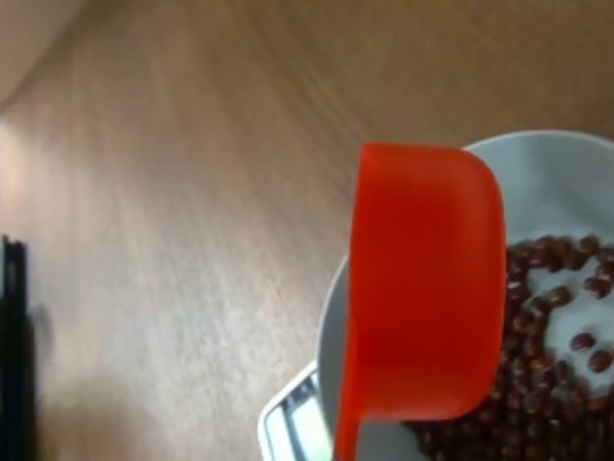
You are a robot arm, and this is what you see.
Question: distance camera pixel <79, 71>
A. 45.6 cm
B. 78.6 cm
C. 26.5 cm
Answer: B. 78.6 cm

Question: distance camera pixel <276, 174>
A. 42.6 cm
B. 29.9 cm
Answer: A. 42.6 cm

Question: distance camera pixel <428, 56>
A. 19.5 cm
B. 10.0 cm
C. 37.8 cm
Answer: C. 37.8 cm

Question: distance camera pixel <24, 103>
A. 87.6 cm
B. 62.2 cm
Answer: A. 87.6 cm

